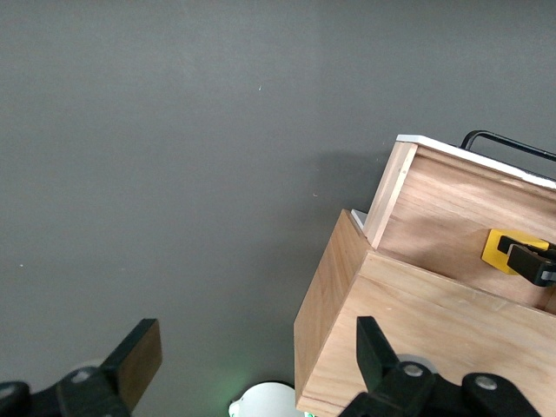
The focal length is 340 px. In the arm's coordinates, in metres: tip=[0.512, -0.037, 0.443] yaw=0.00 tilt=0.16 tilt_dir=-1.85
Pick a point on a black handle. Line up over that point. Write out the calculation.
Black handle: pixel (497, 138)
Spot straight below the gripper: (286, 185)
Offset right in the image ~ 0.276 m
Offset up in the image ~ 0.084 m
Image right, in the arm's axes = (cos(yaw), sin(yaw)) = (cos(0.00), sin(0.00)) = (1.000, 0.000)
Image up, in the arm's axes = (-sin(yaw), cos(yaw)) = (0.000, 1.000)
Move = offset right * image right + offset up * image up = 0.276 * (1.000, 0.000) + 0.084 * (0.000, 1.000) = (0.276, 0.084) m
New position = tip + move = (0.512, -0.037) + (0.276, 0.084) = (0.788, 0.047) m
Length of the move = sqrt(0.276**2 + 0.084**2) = 0.288 m
Lined up to begin with (within 0.02 m)? 0.288 >= 0.02, so no
